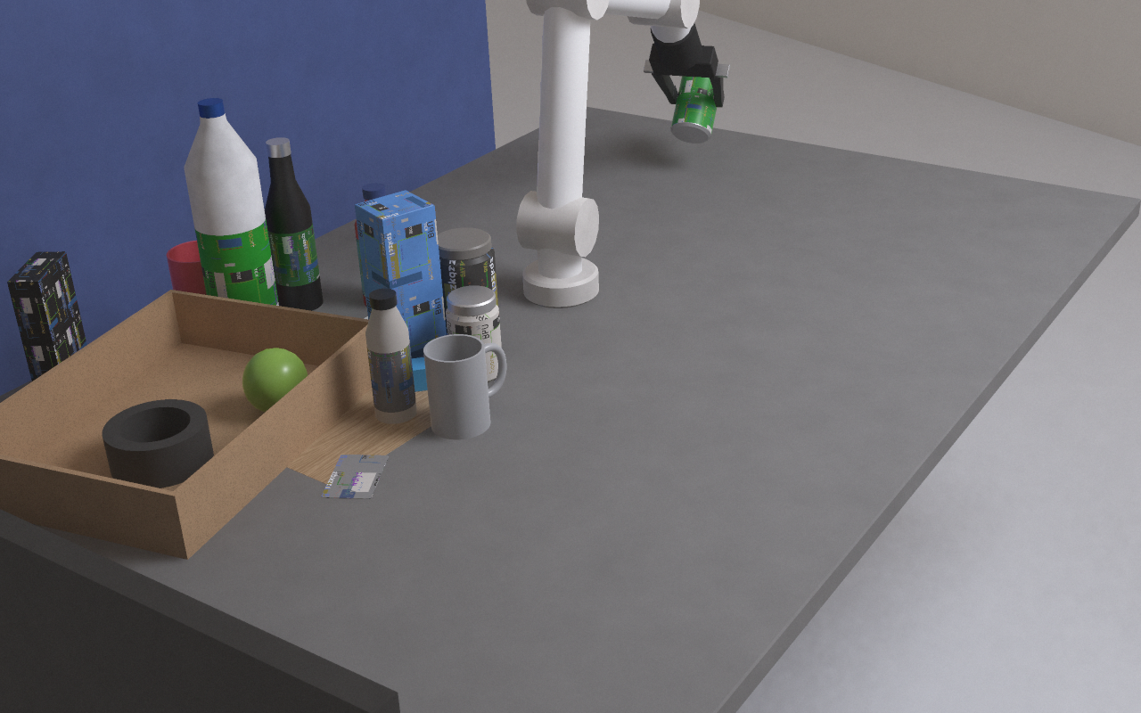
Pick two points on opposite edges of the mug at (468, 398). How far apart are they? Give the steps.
Real span ≈ 11.7 cm
Endpoints: (462, 334), (473, 437)
Span in the image = √((473 - 462)² + (437 - 334)²) = 104 px
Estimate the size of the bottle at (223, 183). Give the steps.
Real span ≈ 25.3 cm
Endpoints: (210, 98), (241, 300)
Span in the image = √((241 - 210)² + (300 - 98)²) = 204 px
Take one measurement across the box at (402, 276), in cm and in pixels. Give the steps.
Real span ≈ 19.9 cm
Endpoints: (393, 193), (412, 358)
Span in the image = √((412 - 393)² + (358 - 193)²) = 166 px
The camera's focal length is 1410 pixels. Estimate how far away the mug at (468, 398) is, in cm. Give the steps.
Depth = focal length · real span / span in the image = 1410 · 11.7 / 104 = 158.6 cm
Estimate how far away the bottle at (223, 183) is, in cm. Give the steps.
Depth = focal length · real span / span in the image = 1410 · 25.3 / 204 = 174.9 cm
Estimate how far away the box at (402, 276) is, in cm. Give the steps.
Depth = focal length · real span / span in the image = 1410 · 19.9 / 166 = 169.0 cm
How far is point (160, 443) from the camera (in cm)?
149.5
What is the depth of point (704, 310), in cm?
184.2
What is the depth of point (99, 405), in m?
1.676
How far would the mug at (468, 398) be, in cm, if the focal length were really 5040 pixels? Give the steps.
Depth = focal length · real span / span in the image = 5040 · 11.7 / 104 = 567.0 cm
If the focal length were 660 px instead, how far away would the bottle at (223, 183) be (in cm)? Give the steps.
Depth = focal length · real span / span in the image = 660 · 25.3 / 204 = 81.9 cm
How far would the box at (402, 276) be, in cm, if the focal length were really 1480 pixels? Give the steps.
Depth = focal length · real span / span in the image = 1480 · 19.9 / 166 = 177.4 cm
